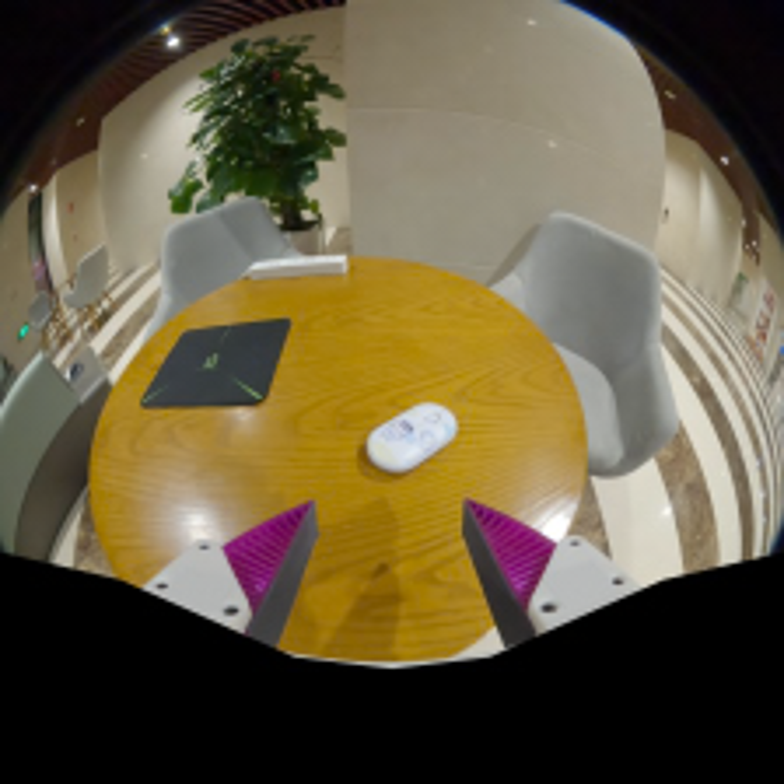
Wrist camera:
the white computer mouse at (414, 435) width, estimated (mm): 52
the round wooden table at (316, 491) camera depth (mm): 294
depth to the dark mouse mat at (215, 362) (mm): 433
